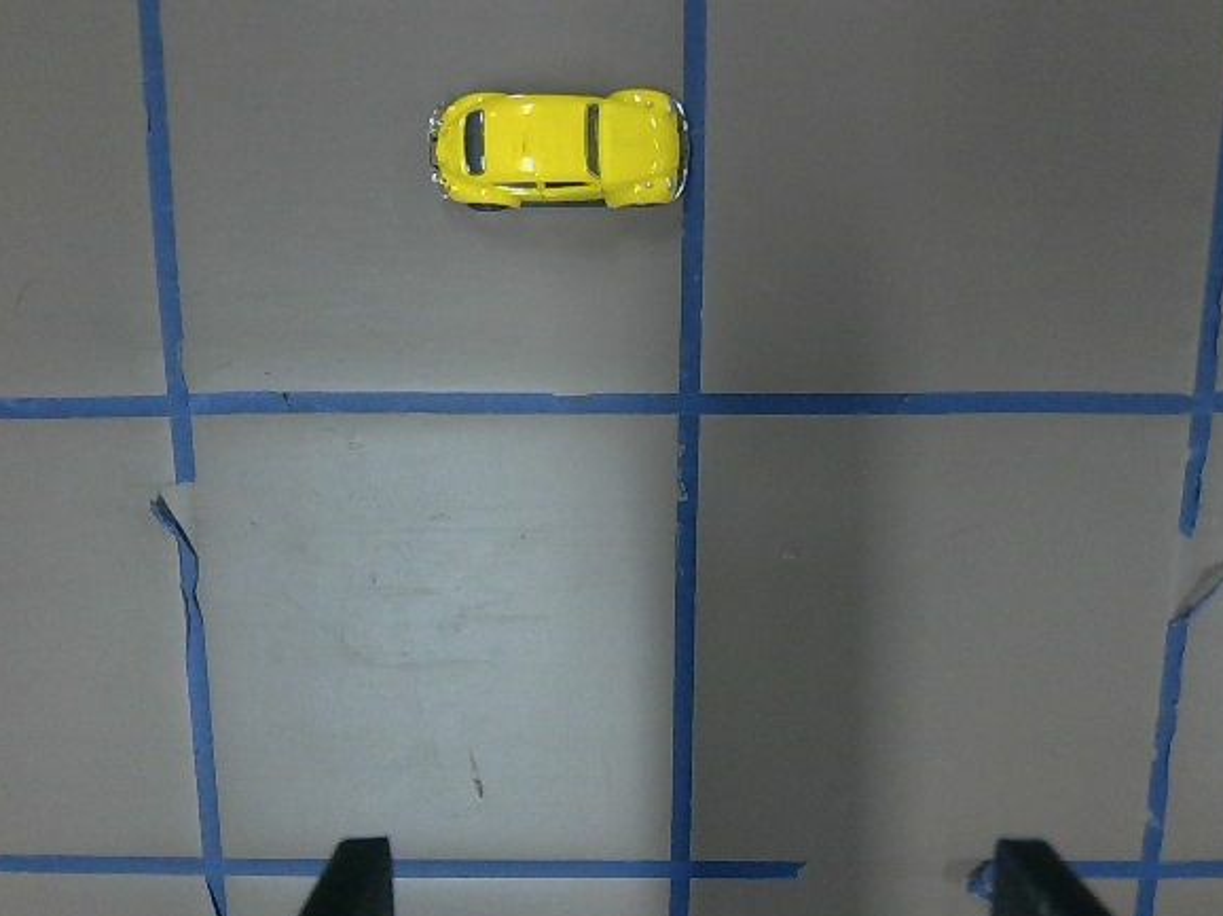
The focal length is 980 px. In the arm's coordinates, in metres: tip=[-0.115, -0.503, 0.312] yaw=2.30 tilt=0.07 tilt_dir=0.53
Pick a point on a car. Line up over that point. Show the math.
Car: pixel (502, 149)
Going straight down, the gripper lands at: (643, 517)
Offset right in the picture ≈ -0.060 m
Offset up in the picture ≈ 0.166 m
Picture right, in the arm's axes = (cos(yaw), sin(yaw)) = (cos(2.30), sin(2.30)) = (-0.666, 0.746)
Picture up, in the arm's axes = (-sin(yaw), cos(yaw)) = (-0.746, -0.666)
Move = offset right × picture right + offset up × picture up = -0.060 × (-0.666, 0.746) + 0.166 × (-0.746, -0.666) = (-0.084, -0.155) m
Goal = tip + move = (-0.115, -0.503) + (-0.084, -0.155) = (-0.199, -0.658) m
Distance to move = √((-0.084)² + (-0.155)²) = 0.176 m
Lined up before the move (within 0.02 m)? 0.176 ≥ 0.02, so no
